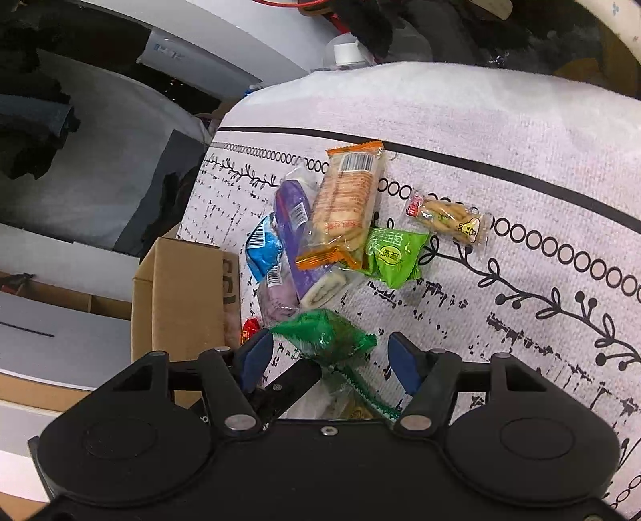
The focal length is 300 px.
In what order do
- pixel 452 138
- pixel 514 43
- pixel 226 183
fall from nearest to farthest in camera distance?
1. pixel 452 138
2. pixel 226 183
3. pixel 514 43

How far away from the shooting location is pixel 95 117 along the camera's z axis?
125.2cm

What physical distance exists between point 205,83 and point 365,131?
57.72 inches

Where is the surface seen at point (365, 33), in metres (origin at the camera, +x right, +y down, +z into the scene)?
(0.079, -0.491, 0.494)

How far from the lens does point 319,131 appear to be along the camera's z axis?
0.862ft

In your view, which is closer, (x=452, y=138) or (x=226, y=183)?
(x=452, y=138)

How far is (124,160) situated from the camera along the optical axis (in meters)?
1.502

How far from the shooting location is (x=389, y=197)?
208 mm

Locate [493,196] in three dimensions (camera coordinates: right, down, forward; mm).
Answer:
(97, -40, 153)

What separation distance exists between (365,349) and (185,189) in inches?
57.96

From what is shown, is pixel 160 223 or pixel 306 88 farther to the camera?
pixel 160 223

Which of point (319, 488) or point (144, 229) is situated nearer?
point (319, 488)

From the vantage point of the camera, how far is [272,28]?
618 mm

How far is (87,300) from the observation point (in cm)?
143.3

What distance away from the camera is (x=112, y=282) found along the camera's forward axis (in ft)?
5.157

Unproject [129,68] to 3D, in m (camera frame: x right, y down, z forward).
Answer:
(-1.267, -1.245, 1.271)

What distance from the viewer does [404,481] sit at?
40mm

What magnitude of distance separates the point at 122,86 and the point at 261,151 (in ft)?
5.968

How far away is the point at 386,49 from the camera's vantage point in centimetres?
53.4

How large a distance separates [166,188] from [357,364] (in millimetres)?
1797

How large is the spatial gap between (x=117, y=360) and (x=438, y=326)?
141.8 centimetres

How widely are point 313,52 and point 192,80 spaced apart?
0.910m

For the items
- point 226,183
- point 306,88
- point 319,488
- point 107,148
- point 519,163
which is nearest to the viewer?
point 319,488
